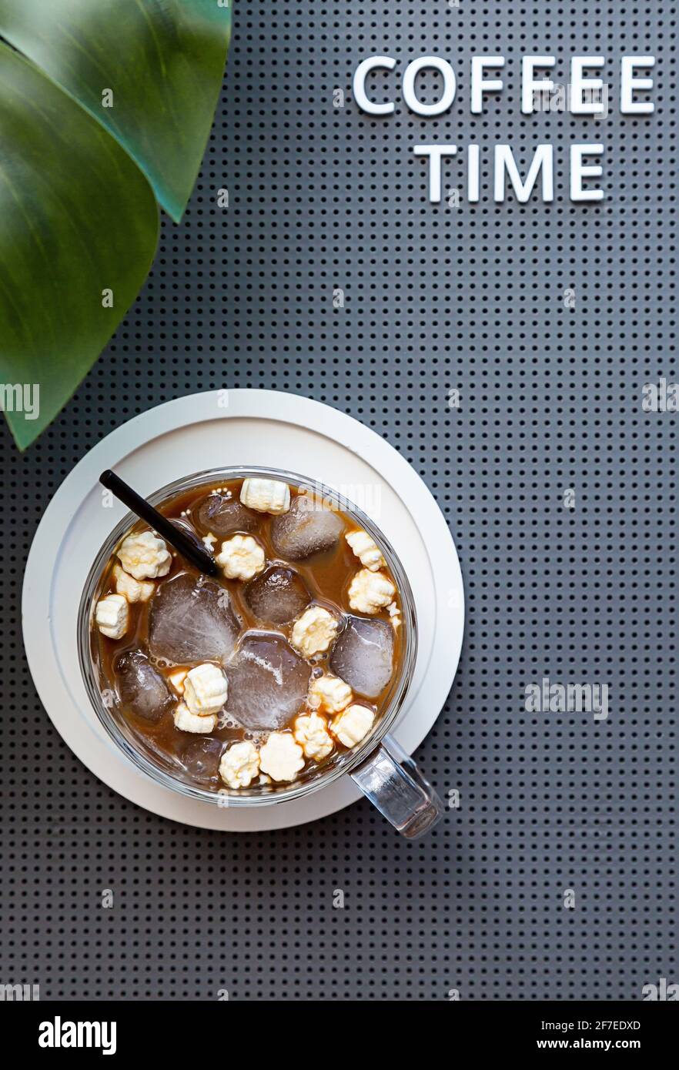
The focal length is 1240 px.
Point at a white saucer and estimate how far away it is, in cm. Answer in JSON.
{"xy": [215, 447], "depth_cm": 37.8}
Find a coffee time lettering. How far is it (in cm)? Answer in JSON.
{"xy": [528, 101], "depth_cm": 38.4}
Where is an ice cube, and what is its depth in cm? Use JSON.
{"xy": [265, 682], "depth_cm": 35.0}
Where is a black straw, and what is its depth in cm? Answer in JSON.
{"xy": [159, 523], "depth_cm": 34.2}
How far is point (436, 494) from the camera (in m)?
0.390
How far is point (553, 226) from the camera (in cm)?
38.7
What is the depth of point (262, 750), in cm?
34.9
